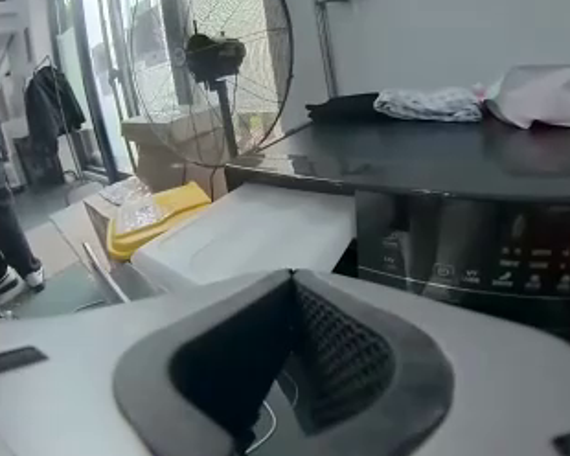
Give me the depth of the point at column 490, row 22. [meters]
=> 0.557 meters, roughly.
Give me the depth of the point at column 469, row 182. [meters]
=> 0.218 meters, roughly.
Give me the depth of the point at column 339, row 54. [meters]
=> 0.847 meters, roughly.
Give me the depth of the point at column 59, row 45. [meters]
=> 2.622 meters, roughly.
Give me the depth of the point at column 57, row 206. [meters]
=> 2.608 meters, roughly.
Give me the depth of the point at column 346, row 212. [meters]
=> 0.305 meters, roughly.
